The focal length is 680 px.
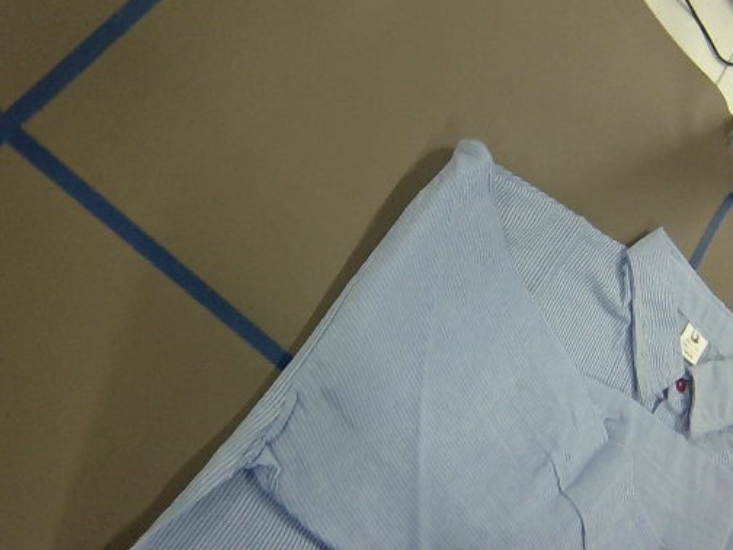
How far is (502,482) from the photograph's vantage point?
421mm

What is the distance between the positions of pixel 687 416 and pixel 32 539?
1.447 ft

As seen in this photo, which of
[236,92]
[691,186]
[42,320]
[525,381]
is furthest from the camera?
[691,186]

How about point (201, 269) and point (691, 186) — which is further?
point (691, 186)

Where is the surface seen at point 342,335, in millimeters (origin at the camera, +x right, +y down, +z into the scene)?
(-14, 35, 390)

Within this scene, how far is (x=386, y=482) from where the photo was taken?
0.390 m

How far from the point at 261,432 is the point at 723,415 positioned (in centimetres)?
37.2

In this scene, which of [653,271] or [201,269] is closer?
[201,269]

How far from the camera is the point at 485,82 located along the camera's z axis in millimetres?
461

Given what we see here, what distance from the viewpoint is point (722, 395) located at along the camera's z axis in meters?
0.516

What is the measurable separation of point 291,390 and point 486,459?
0.137 meters

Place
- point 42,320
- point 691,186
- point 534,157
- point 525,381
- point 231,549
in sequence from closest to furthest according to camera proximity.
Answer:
point 42,320 → point 231,549 → point 525,381 → point 534,157 → point 691,186

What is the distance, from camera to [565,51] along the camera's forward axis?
0.496 metres

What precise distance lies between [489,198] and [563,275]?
80mm

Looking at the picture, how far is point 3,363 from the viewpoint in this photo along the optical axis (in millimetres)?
318

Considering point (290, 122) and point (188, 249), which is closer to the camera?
point (188, 249)

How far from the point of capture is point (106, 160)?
1.145ft

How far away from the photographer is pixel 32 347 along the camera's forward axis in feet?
1.063

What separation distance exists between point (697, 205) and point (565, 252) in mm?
150

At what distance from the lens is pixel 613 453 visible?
46.4cm

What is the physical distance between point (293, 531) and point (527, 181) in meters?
0.273

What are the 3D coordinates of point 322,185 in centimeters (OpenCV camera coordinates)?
(-2.6, -5.2, 39.8)

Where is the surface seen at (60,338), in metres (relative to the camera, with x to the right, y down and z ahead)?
(-0.146, 0.030, 0.329)
